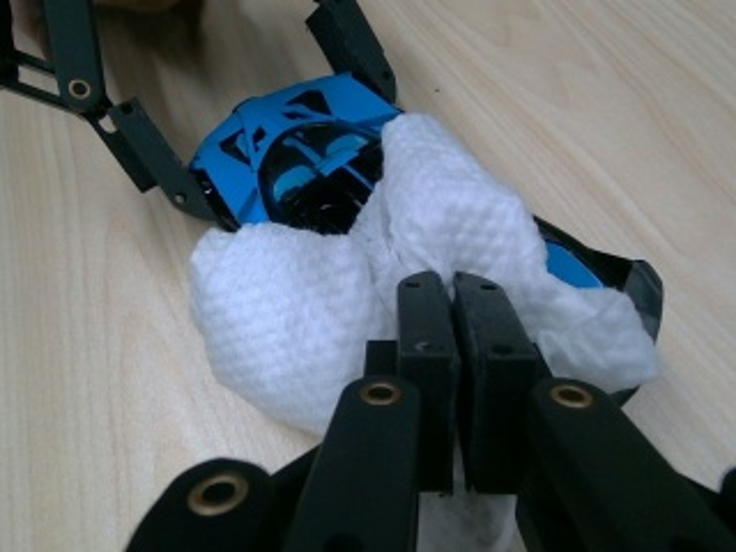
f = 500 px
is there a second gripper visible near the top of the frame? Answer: Yes, at the top left.
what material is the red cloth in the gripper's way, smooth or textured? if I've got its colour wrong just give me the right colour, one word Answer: White
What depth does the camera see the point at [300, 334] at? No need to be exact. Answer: 9 centimetres
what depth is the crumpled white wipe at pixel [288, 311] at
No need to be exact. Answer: 10 centimetres
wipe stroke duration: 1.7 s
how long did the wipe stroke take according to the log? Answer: The wipe stroke took 1.7 s.
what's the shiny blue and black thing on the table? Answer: It looks like a toy car.
